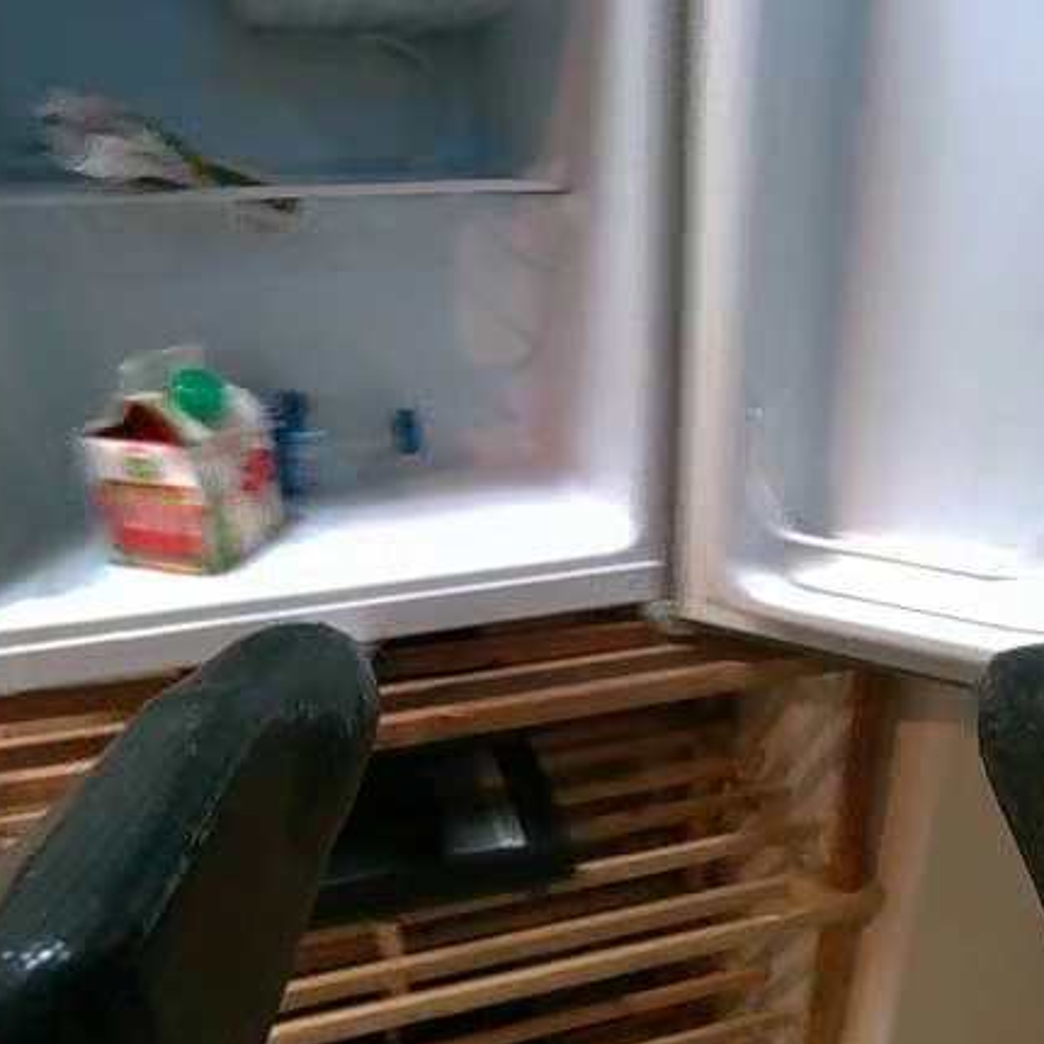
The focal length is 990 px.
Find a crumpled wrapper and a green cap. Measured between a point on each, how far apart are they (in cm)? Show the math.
Crumpled wrapper: at (117, 149), depth: about 46.5 cm
Green cap: at (197, 394), depth: about 50.7 cm
Difference in the image plane: about 11.1 cm
Depth difference = 50.7 - 46.5 = 4.2 cm
Total distance = sqrt(difference in the image plane^2 + depth difference^2) = sqrt(11.1^2 + 4.2^2) = 11.9 cm
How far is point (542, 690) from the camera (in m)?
0.498
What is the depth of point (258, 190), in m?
0.525
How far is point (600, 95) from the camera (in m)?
0.528
